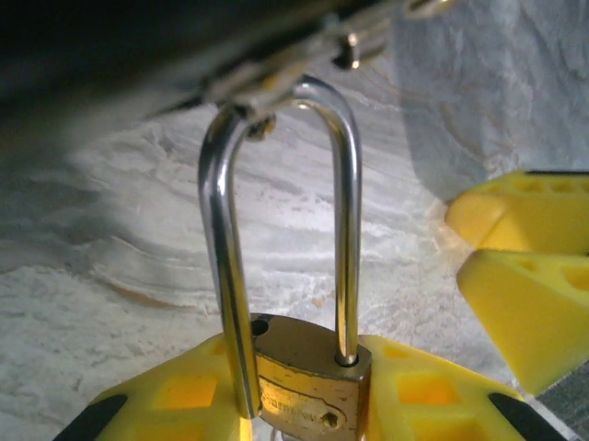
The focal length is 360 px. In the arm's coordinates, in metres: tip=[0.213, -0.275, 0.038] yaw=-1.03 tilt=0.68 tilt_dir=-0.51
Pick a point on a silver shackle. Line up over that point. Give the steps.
Silver shackle: at (347, 303)
Going straight down, the gripper lands at: (259, 324)
Offset right in the picture ≈ -0.008 m, ignoring height (the point only appears right of the landing spot because of the viewpoint)
Offset up in the picture ≈ 0.023 m
Picture right, in the arm's axes = (cos(yaw), sin(yaw)) = (cos(-1.03), sin(-1.03)) = (0.515, -0.857)
Picture up, in the arm's axes = (-sin(yaw), cos(yaw)) = (0.857, 0.515)
Move = offset right × picture right + offset up × picture up = -0.008 × (0.515, -0.857) + 0.023 × (0.857, 0.515) = (0.016, 0.019) m
Goal = tip + move = (0.213, -0.275) + (0.016, 0.019) = (0.229, -0.256) m
Length of the move = √(0.016² + 0.019²) = 0.025 m
Lined up before the move (within 0.02 m)? 0.025 ≥ 0.02, so no
